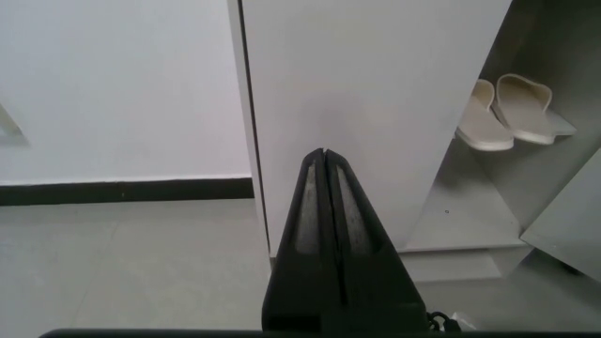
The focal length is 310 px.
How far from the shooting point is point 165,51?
0.550 m

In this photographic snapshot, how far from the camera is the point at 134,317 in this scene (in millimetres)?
593

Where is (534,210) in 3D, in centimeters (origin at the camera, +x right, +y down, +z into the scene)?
(41.1, 6.7, 53.6)

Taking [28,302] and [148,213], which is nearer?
[28,302]

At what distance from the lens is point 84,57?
1.810 feet

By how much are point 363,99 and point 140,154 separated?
573 mm

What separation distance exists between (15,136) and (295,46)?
0.709 meters

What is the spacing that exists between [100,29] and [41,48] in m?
0.118

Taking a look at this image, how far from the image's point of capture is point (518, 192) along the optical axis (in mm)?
574

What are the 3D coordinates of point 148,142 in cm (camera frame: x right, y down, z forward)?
(-33.2, -6.6, 68.2)

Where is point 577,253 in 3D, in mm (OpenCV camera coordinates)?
(451, 132, 497)

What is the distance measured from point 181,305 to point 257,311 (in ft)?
0.500

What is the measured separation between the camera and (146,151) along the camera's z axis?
0.699m

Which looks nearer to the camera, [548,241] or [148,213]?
[548,241]

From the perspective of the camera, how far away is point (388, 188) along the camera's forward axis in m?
0.424

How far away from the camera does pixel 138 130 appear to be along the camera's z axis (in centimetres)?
66.0

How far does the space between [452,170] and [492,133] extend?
27.1 cm

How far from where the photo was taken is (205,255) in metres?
0.687

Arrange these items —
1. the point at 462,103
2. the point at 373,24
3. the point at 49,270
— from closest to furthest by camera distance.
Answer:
1. the point at 373,24
2. the point at 462,103
3. the point at 49,270

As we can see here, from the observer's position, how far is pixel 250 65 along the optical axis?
28.9 centimetres

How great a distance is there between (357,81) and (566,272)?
719mm

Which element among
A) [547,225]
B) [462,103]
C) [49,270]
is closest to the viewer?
[462,103]
